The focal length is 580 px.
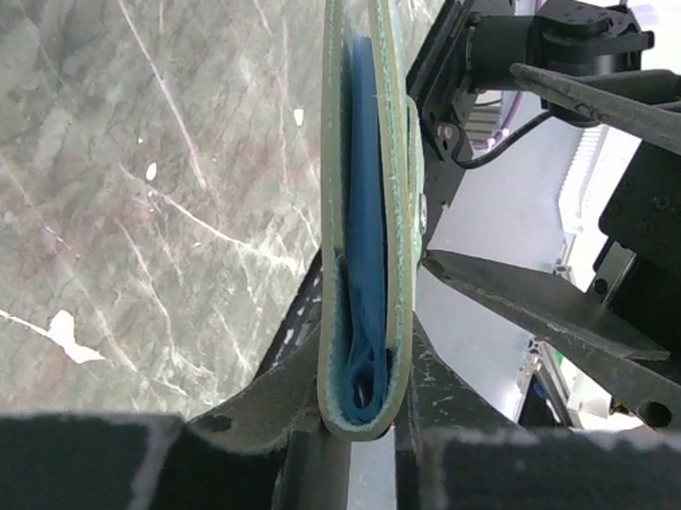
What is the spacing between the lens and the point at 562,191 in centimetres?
82.5

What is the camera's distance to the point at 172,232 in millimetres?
299

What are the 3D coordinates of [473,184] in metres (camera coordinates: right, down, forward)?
(0.134, -0.071, 0.572)

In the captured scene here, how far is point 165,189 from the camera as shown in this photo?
29.2cm

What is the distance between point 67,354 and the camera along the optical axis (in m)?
0.27

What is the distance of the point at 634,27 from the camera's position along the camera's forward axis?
15.59 inches

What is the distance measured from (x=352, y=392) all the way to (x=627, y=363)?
109 millimetres

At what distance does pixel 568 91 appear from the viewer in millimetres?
143

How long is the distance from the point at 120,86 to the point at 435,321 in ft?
1.23

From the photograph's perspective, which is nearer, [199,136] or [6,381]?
[6,381]

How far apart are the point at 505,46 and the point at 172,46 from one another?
0.951 ft

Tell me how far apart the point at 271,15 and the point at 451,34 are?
203 millimetres

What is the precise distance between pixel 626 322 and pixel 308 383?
0.14 metres

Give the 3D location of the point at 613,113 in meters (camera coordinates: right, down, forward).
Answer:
(0.070, -0.036, 0.142)

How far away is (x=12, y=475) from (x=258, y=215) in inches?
12.34

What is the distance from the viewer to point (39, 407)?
261mm

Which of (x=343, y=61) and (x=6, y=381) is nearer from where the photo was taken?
(x=343, y=61)

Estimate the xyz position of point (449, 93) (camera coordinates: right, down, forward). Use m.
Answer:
(0.092, -0.136, 0.479)

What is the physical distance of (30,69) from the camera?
0.765 ft

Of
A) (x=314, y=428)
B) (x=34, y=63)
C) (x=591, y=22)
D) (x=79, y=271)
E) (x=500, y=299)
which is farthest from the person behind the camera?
(x=591, y=22)

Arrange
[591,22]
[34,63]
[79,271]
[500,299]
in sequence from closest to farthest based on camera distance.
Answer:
[500,299]
[34,63]
[79,271]
[591,22]

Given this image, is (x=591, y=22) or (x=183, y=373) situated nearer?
(x=183, y=373)

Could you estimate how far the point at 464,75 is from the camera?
49.1 cm
